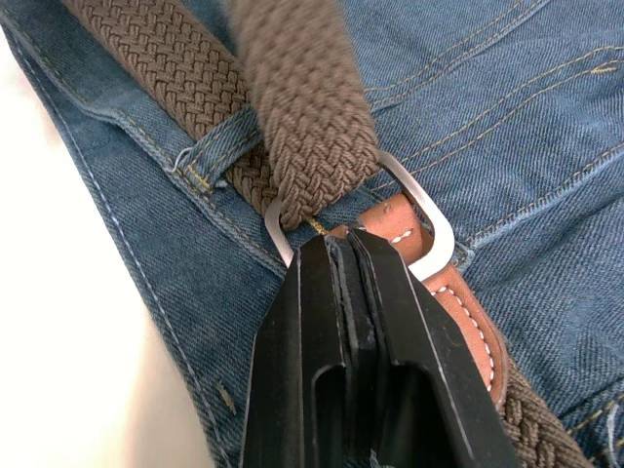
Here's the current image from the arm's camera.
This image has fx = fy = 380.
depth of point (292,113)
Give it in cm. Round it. 10 cm.
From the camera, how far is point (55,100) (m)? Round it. 0.15 m.
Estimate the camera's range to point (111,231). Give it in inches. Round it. 5 in.
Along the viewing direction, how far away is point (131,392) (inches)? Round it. 4 in.
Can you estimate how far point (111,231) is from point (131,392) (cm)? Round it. 5 cm.
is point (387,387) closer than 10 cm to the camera Yes.
